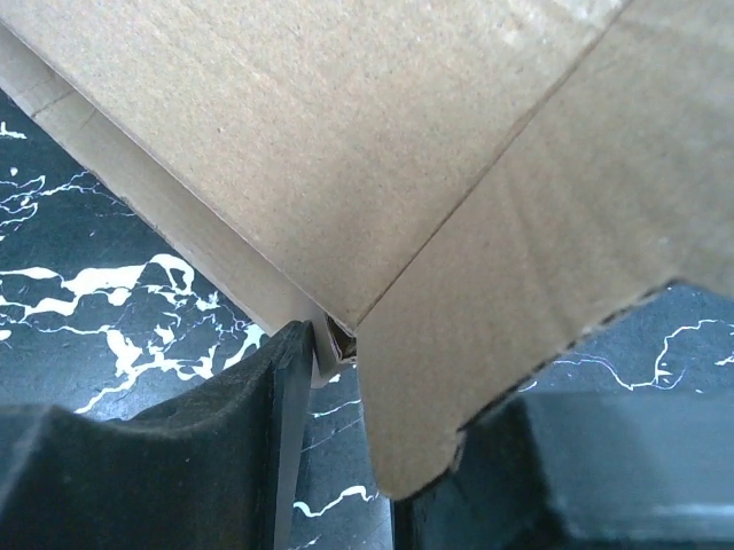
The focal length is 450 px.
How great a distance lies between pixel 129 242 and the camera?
19.6cm

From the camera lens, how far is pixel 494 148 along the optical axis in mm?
82

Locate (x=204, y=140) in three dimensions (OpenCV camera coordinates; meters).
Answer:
(-0.038, -0.032, 0.103)

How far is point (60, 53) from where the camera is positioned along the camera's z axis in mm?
108

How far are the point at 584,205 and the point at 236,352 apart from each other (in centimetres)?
16.1

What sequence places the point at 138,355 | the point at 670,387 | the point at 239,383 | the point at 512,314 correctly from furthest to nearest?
the point at 670,387, the point at 138,355, the point at 239,383, the point at 512,314

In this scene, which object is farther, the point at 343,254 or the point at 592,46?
the point at 343,254

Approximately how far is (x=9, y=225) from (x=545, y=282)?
217mm

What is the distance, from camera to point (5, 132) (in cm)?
19.9

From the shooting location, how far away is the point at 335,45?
0.284 ft

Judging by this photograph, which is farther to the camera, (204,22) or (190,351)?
(190,351)

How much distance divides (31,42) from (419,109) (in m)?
0.099

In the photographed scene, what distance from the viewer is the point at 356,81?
87 mm

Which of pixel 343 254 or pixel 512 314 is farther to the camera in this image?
pixel 343 254

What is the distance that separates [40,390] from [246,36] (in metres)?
0.160

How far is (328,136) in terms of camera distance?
0.307 ft

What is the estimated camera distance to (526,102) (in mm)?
77

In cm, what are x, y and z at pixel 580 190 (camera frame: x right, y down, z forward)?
(3.0, -1.2, 6.3)

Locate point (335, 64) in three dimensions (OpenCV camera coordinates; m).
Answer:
(-0.006, -0.042, 0.088)

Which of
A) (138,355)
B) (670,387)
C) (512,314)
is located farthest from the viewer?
(670,387)

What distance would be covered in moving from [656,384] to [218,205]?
23.2cm

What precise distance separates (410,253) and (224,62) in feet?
0.187

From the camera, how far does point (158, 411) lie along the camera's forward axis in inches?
2.81
